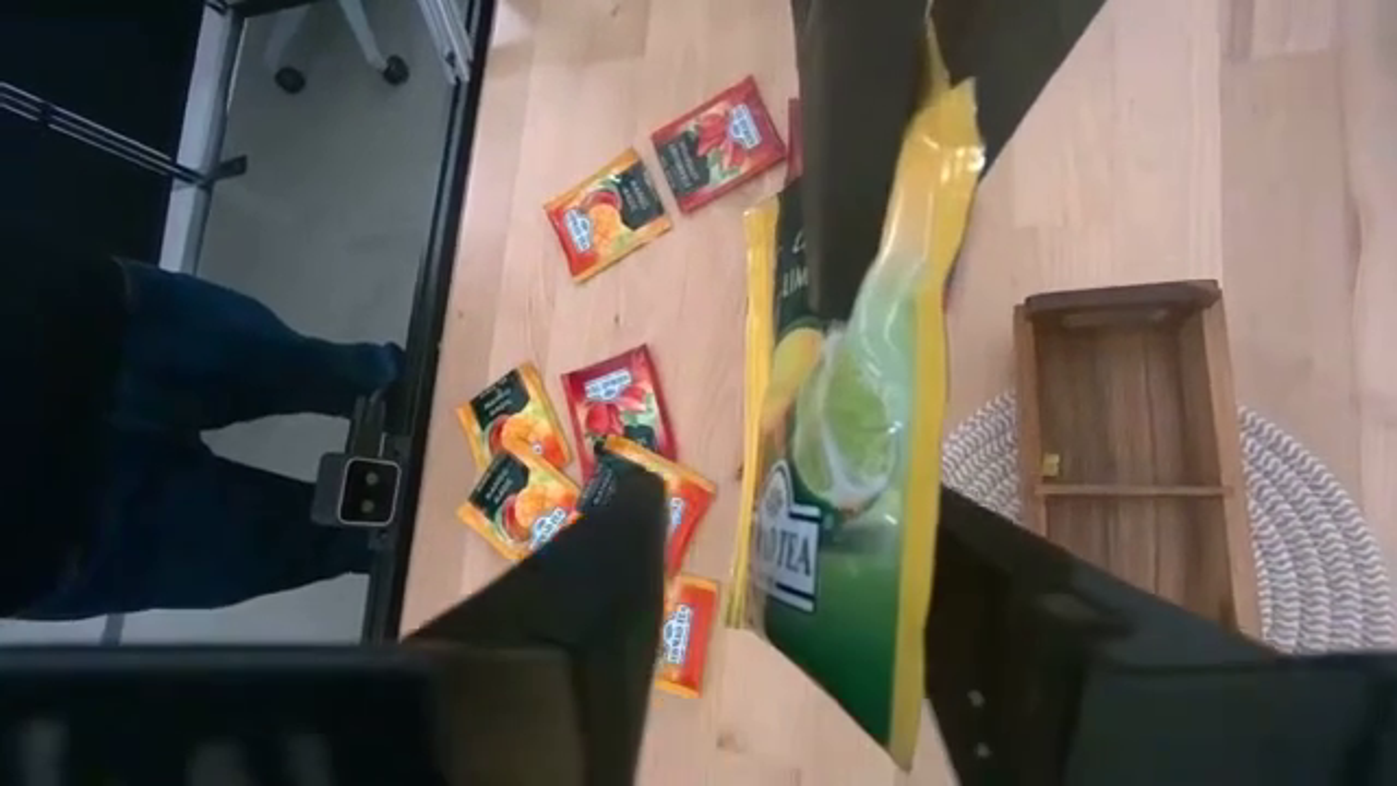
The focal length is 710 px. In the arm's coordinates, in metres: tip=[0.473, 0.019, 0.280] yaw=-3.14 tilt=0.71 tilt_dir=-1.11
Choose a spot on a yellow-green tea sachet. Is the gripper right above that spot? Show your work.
Yellow-green tea sachet: pixel (852, 437)
Where the gripper would land: (762, 509)
Error right in the picture ≈ 0.017 m
Error up in the picture ≈ 0.006 m
Picture right, in the arm's axes = (cos(yaw), sin(yaw)) = (cos(-3.14), sin(-3.14)) = (-1.000, -0.002)
Picture up, in the arm's axes = (-sin(yaw), cos(yaw)) = (0.002, -1.000)
Move = error right × picture right + error up × picture up = 0.017 × (-1.000, -0.002) + 0.006 × (0.002, -1.000) = (-0.017, -0.006) m
Target = tip + move = (0.473, 0.019) + (-0.017, -0.006) = (0.456, 0.013) m
Distance to move = √((-0.017)² + (-0.006)²) = 0.018 m
Lined up (within 0.02 m)? 0.018 < 0.02, so yes
